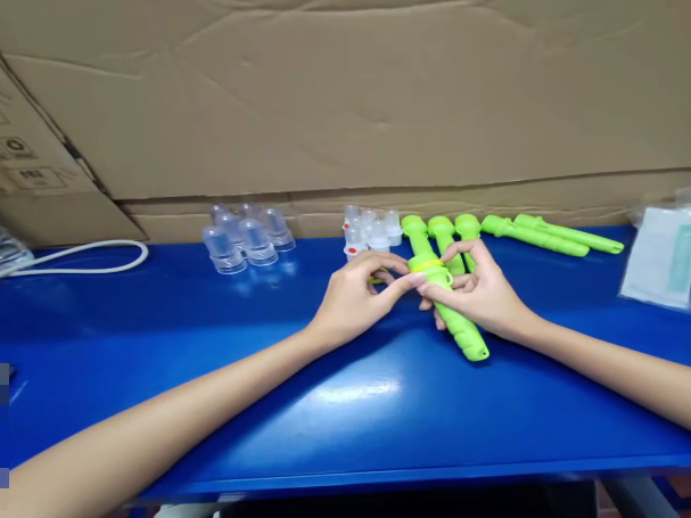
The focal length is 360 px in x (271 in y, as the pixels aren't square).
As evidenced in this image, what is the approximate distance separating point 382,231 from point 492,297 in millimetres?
197

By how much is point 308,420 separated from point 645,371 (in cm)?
26.6

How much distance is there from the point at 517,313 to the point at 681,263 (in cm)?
26.6

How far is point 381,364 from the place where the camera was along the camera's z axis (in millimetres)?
315

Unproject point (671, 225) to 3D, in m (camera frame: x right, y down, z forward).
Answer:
(0.424, -0.059, 0.441)

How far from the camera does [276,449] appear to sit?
252 mm

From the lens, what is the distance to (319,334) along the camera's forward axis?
30.3cm

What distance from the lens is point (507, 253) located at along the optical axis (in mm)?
469

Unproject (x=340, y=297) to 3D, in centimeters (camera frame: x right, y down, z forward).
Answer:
(-0.3, 4.6, 31.7)

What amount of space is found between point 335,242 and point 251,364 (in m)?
0.308

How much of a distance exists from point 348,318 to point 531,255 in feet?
0.965

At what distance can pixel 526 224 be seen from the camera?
0.471 metres

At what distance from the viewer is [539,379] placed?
0.280 meters

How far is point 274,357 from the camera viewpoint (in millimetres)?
283

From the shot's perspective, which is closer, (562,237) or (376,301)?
(376,301)

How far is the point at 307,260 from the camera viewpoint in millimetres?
546

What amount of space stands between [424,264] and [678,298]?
11.05 inches

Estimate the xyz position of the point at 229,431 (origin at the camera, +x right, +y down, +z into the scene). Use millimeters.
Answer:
(-89, 174, 266)

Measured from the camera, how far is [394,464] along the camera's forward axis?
0.233 meters
